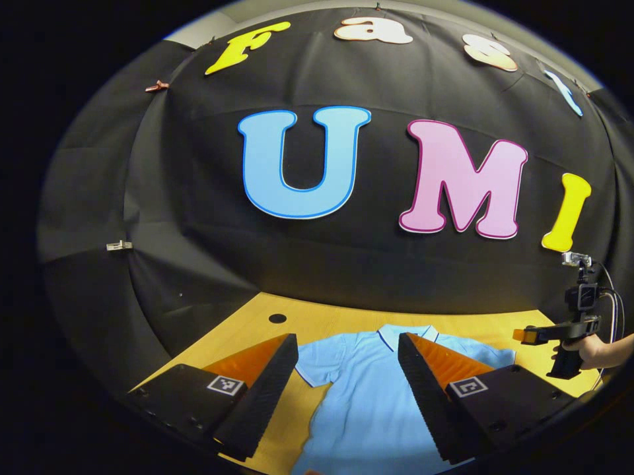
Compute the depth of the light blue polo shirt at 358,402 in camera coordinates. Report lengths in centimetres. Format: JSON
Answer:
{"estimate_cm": 26.2}
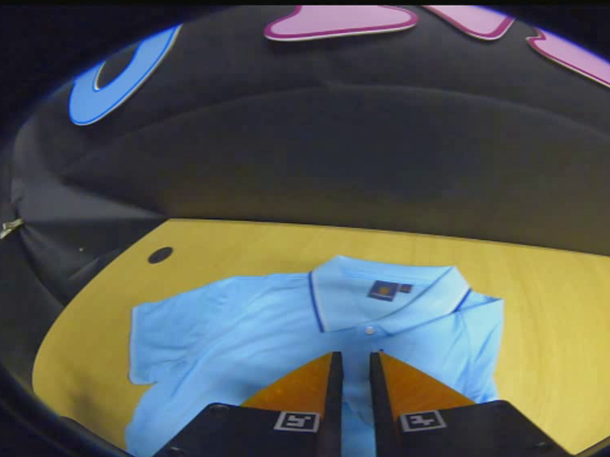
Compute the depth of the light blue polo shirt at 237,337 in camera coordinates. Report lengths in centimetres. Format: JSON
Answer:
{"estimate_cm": 23.4}
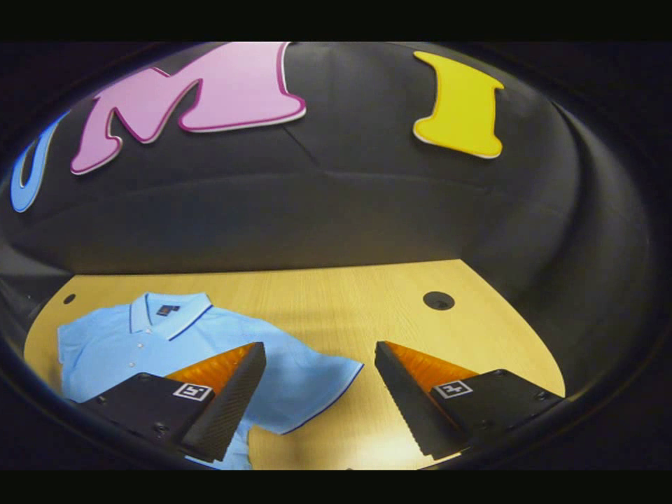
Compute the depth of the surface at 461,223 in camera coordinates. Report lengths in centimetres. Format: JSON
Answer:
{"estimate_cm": 38.0}
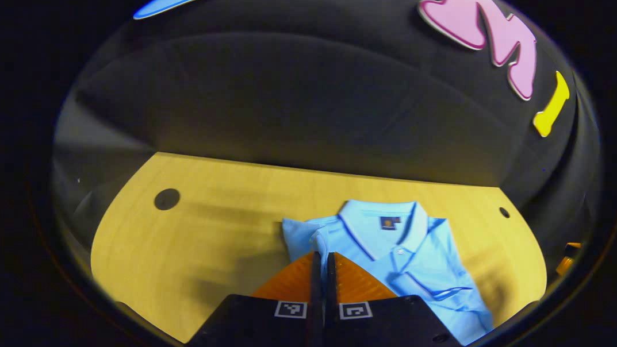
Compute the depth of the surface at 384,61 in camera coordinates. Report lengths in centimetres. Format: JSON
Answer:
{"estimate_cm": 14.9}
